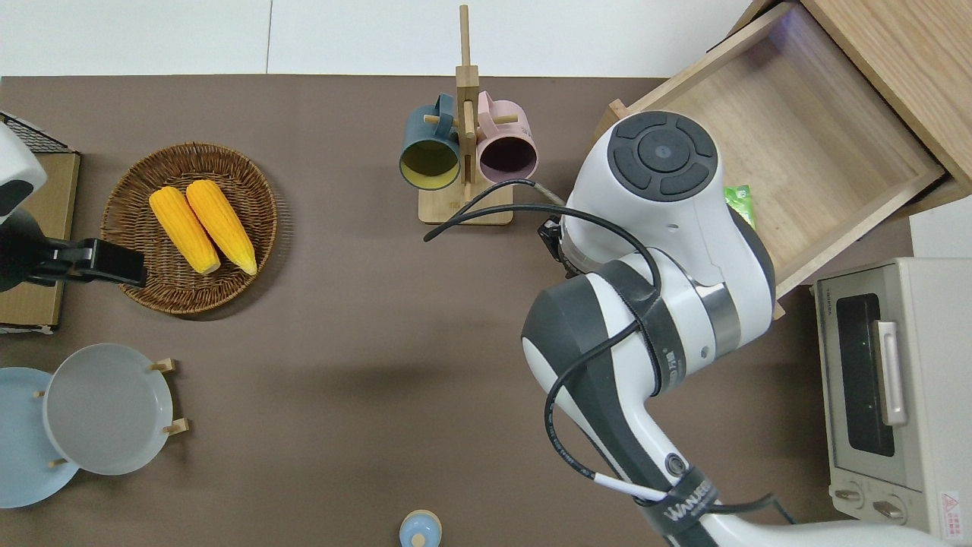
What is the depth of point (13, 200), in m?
0.357
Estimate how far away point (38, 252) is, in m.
0.412
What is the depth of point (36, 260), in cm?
41.2
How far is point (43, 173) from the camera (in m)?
0.362
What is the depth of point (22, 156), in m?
0.353
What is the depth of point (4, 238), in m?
0.382
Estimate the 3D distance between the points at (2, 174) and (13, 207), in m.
0.026
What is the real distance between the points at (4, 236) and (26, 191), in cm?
5.0
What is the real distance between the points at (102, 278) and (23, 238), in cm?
8.0
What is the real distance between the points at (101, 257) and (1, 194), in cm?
9.8
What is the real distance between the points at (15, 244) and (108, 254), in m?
0.062
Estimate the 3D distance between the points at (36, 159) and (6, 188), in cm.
2.8
